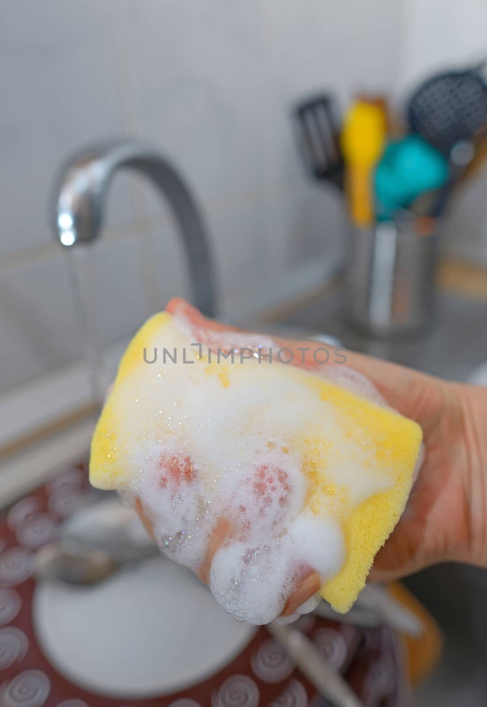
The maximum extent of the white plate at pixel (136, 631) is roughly 16 centimetres.
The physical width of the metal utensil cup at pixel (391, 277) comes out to 10 centimetres.
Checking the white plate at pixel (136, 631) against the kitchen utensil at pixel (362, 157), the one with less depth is the white plate.
